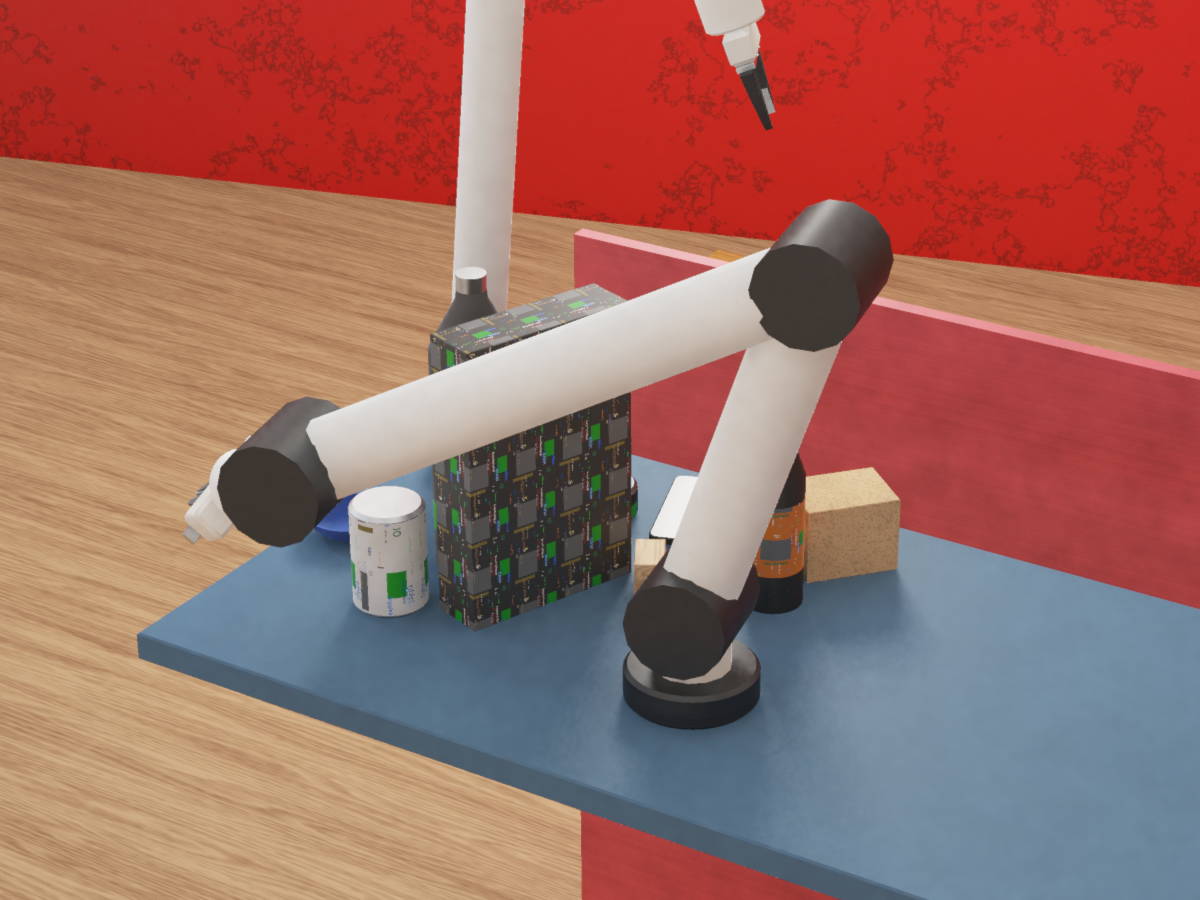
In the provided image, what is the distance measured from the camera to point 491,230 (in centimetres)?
297.3

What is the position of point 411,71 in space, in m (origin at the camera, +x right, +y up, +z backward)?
(-0.397, 0.797, -6.124)

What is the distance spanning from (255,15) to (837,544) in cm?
359.5

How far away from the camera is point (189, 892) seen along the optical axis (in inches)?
156.68

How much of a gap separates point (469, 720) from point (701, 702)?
21.4cm

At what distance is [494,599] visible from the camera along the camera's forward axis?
279.4 cm

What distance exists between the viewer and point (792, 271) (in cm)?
240.5

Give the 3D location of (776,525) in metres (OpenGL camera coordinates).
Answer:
(0.168, -0.072, -2.777)

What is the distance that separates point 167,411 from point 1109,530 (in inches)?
102.25

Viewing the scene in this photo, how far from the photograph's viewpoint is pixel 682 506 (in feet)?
9.860

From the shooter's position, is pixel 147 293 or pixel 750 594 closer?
pixel 750 594

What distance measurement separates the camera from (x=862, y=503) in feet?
9.374

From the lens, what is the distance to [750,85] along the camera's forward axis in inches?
113.87

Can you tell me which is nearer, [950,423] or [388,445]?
[388,445]

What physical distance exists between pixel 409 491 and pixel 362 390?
2.610m

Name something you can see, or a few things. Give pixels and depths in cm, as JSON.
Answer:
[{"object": "can", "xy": [389, 552], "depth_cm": 278.2}]

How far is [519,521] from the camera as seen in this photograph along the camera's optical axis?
9.114ft

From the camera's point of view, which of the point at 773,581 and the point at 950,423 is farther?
the point at 950,423
